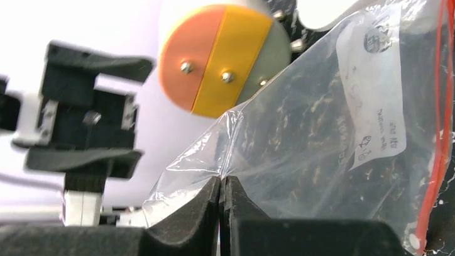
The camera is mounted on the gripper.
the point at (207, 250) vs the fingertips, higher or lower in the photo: lower
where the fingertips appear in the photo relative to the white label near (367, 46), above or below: below
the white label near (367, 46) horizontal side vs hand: right
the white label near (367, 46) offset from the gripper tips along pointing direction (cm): 8
